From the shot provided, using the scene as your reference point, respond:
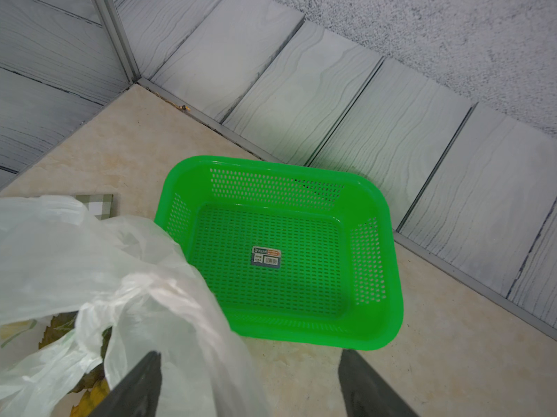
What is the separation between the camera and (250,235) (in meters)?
0.443

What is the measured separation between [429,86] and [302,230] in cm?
28.3

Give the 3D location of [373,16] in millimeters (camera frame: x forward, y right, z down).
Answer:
(357, 128, -248)

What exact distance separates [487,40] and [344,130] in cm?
18.9

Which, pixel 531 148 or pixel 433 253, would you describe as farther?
pixel 433 253

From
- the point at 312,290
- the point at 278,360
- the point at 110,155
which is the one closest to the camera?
the point at 278,360

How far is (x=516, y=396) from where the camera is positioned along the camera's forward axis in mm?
410

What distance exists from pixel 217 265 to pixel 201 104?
0.360 metres

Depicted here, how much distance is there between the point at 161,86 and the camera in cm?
57.0

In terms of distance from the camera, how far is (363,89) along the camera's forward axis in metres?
0.403

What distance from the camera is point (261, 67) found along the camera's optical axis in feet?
1.431

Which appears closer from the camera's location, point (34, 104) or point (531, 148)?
point (531, 148)

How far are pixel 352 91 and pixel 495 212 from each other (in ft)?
0.954

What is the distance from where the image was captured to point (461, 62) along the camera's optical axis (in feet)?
1.148

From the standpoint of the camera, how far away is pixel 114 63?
0.529 m

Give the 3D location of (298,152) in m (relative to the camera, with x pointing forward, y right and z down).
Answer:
(0.517, 0.039, -0.110)

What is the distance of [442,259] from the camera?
0.497 m
